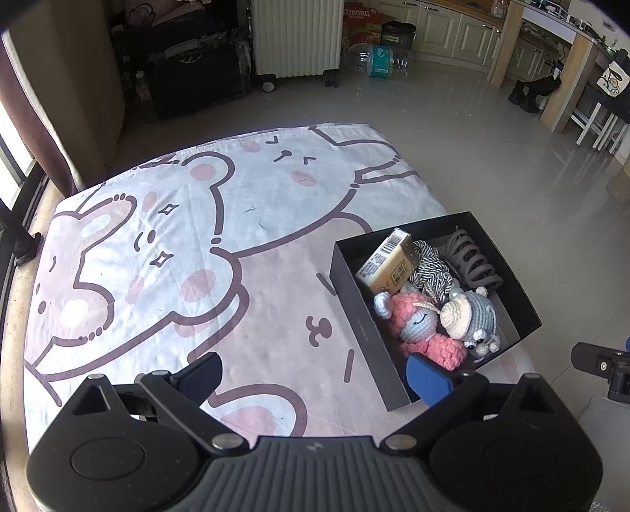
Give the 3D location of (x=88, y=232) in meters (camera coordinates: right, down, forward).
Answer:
(-0.398, -0.097, 0.394)

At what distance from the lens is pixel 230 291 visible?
1.133 feet

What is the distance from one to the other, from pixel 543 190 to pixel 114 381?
127.9 centimetres

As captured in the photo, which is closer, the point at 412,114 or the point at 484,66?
the point at 412,114

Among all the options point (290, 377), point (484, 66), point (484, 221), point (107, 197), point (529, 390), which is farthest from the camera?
point (484, 66)

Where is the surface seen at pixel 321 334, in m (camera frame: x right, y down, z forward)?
(0.006, 0.052, 0.324)

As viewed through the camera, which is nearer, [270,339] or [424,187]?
[270,339]

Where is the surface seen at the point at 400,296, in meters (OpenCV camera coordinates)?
(0.090, 0.009, 0.302)

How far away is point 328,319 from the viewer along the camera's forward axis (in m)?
0.33

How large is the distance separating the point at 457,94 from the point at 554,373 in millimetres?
1375

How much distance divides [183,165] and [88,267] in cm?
24.6

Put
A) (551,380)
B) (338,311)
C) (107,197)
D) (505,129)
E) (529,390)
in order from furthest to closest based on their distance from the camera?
(505,129) > (551,380) > (107,197) > (338,311) > (529,390)

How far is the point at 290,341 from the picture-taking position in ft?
1.04

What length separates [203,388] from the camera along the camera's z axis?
0.11 metres

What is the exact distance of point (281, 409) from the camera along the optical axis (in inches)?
11.10

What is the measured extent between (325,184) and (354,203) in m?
0.06

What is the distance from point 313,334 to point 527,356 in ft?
0.99

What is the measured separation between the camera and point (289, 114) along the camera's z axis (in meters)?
0.89

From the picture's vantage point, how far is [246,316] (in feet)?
1.09

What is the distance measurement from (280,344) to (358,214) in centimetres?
22.0

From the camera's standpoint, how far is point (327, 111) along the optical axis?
0.91 m

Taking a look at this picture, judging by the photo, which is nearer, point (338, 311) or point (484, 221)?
point (338, 311)

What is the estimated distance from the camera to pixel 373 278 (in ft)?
0.97
